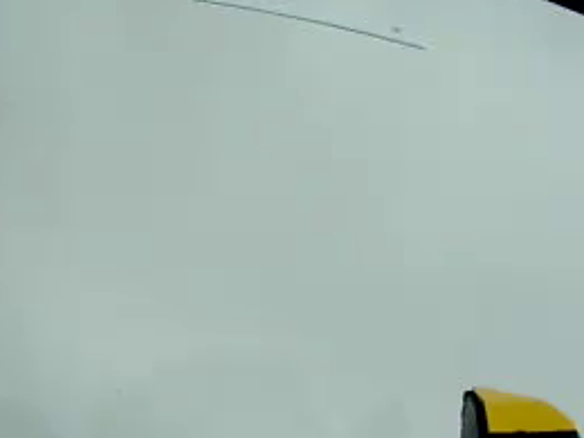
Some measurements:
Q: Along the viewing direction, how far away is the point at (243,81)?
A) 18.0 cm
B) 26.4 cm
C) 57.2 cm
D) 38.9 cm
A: D)
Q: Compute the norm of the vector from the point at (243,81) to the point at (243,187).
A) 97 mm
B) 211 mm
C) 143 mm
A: C)
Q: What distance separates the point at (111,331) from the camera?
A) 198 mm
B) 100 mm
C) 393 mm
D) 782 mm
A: A)
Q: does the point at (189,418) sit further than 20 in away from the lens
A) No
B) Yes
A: A)
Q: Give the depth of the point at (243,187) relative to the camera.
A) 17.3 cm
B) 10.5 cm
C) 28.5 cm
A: C)
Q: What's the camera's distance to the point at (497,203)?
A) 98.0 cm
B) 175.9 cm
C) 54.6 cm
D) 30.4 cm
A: D)
